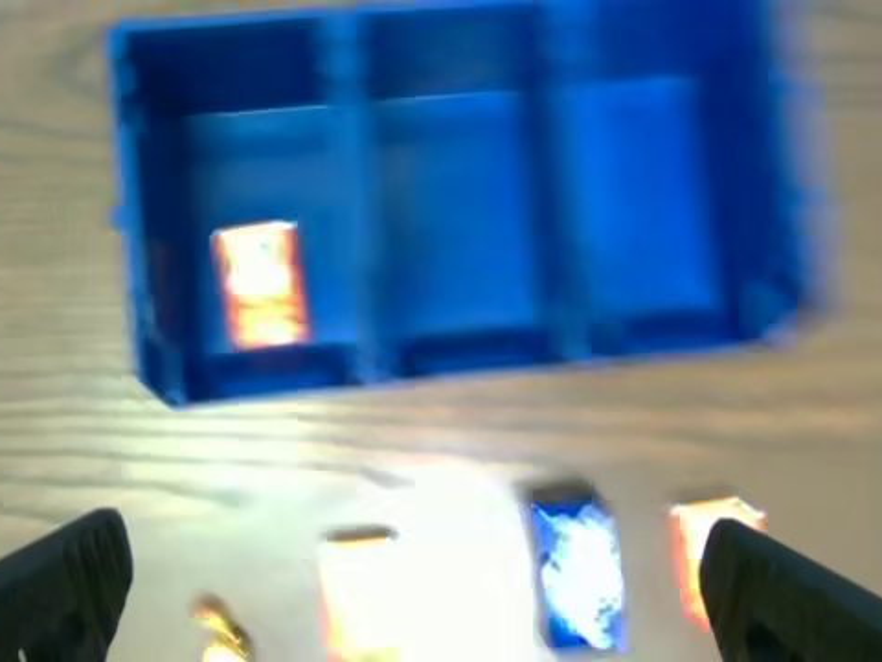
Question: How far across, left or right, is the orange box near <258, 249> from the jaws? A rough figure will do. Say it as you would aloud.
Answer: left nine centimetres

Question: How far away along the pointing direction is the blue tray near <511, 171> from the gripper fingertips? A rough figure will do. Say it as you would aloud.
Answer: twenty-eight centimetres

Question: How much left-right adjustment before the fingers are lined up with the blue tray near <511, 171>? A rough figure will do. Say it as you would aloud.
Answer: right four centimetres

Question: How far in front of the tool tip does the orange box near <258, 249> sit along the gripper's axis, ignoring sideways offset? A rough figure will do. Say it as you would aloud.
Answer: twenty-two centimetres

